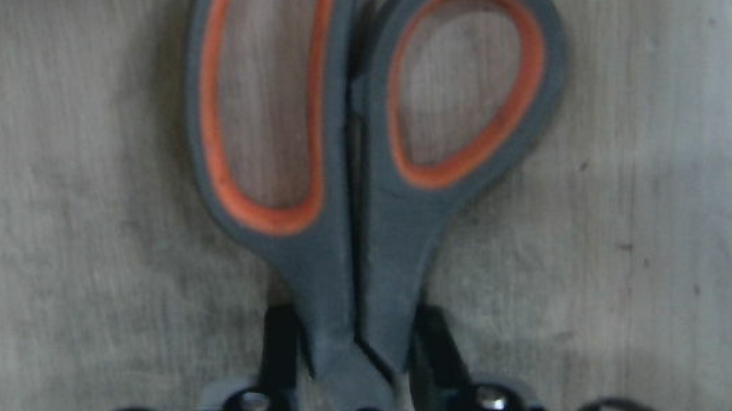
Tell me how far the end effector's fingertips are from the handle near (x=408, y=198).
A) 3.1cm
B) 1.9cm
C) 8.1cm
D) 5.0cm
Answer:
D
